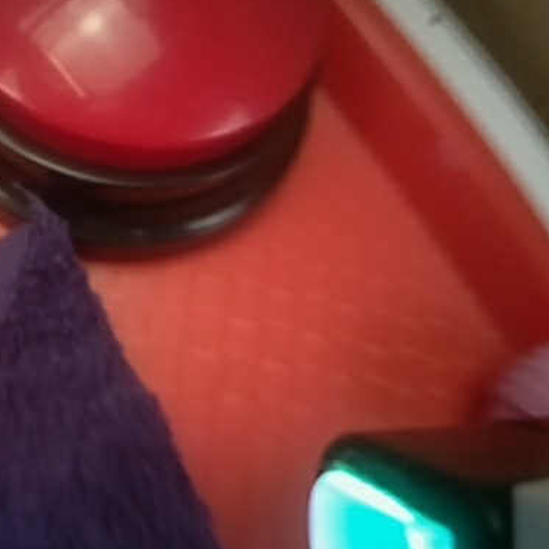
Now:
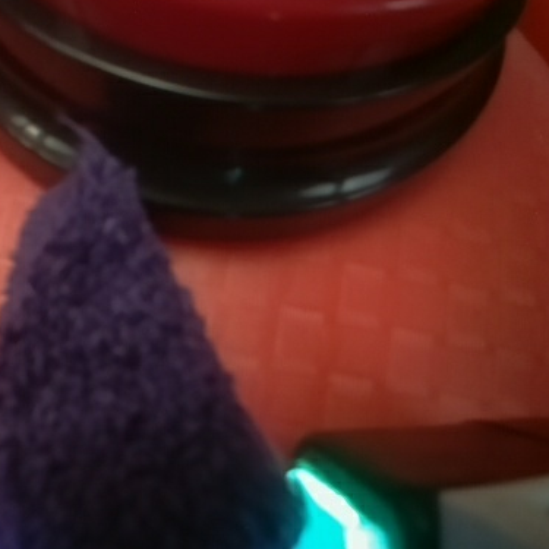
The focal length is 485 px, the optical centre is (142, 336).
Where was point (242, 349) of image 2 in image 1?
[133, 333]
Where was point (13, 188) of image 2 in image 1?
out of view
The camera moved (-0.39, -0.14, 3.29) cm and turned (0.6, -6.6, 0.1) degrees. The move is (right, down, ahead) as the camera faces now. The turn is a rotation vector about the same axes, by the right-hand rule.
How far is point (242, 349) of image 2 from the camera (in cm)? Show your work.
Same point in image 1: (133, 333)
Lens distortion: small
Corrected for the turn = (133, 333) rotated by (-0.6, 6.6, -0.1) degrees = (189, 338)
Parallax in x = 189 - 242 = -53 px
Pixels from centre = 189 - 142 = 47 px
Depth = (focal length · move right - pixels from centre · move ahead) / parallax = (485 · (-0.39) - 47 · 3.29) / (-53) = (-189.15 - 154.63) / (-53) = -343.78 / (-53) = 6.5 cm
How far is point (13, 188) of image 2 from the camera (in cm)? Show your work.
Same point in image 1: out of view, so can't triangulate
Depth by eye ≈ 6.9 cm
